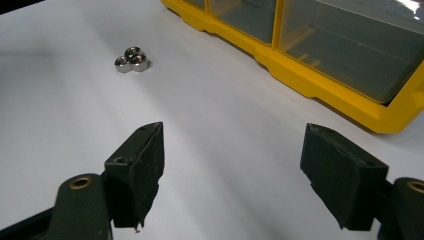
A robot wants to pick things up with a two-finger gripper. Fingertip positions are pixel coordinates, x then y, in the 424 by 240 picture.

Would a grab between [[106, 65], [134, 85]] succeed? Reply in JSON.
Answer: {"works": false, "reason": "slips"}

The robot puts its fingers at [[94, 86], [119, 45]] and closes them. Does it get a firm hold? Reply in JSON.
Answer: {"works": false, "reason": "misses"}

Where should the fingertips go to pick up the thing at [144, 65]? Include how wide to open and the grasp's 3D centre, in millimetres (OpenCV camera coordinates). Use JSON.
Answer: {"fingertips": [[109, 72], [153, 54]], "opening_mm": 63, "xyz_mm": [-109, -76, 294]}

